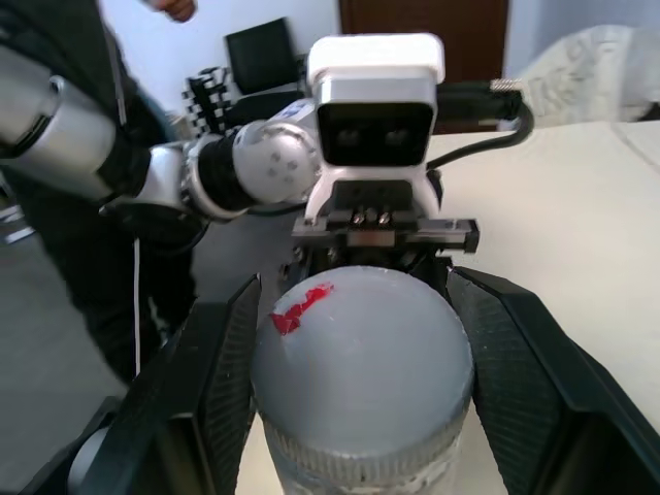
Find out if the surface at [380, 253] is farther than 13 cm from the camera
Yes.

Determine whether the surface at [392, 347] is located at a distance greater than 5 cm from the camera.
Yes.

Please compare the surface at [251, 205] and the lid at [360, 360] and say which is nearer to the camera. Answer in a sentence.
Comparing the surface at [251, 205] and the lid at [360, 360], the smaller distance from the camera belongs to the lid at [360, 360].

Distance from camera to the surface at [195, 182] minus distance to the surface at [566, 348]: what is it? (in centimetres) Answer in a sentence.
From the camera, the surface at [195, 182] is more distant than the surface at [566, 348] by 25.8 cm.

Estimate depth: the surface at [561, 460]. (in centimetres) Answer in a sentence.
The surface at [561, 460] lies at roughly 6.1 cm from the camera.

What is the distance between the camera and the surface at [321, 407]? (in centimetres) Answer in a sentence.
Relative to the camera, the surface at [321, 407] sits at a depth of 7.5 cm.

